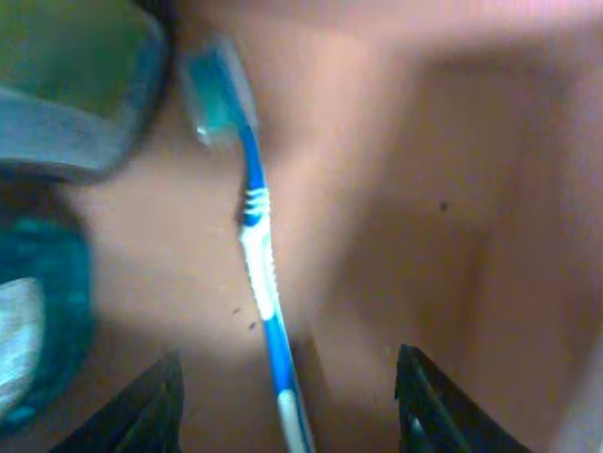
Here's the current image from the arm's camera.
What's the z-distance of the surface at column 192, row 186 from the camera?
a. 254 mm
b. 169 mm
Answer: b.
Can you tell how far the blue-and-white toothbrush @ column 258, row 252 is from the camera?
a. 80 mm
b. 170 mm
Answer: b.
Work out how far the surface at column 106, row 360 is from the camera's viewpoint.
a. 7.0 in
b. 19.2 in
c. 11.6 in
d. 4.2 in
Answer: a.
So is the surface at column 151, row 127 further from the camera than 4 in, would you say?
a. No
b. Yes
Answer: b.
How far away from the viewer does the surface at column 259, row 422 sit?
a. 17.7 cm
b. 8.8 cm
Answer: a.
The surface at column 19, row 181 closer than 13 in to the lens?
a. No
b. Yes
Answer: b.
